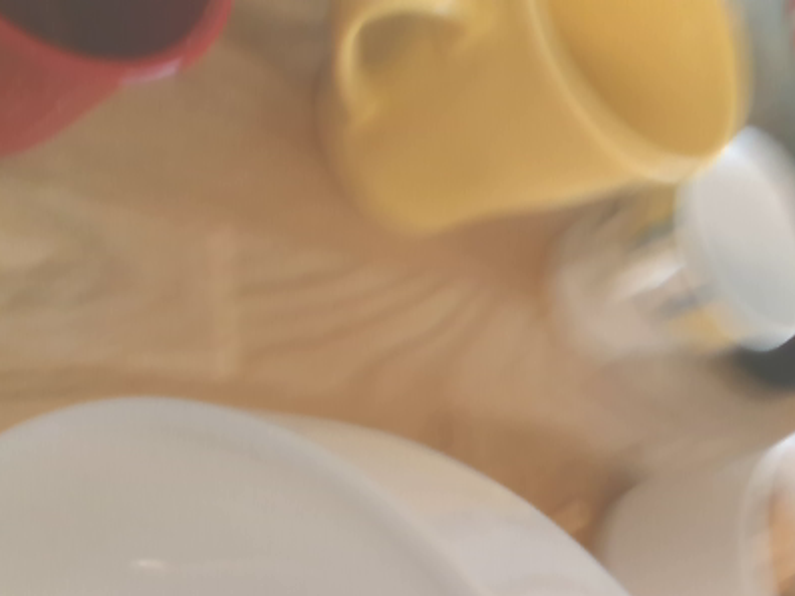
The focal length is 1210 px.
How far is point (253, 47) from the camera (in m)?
0.42
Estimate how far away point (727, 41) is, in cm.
40.1
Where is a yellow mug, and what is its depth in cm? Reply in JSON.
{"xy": [553, 65], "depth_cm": 33.6}
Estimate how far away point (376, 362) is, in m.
0.43
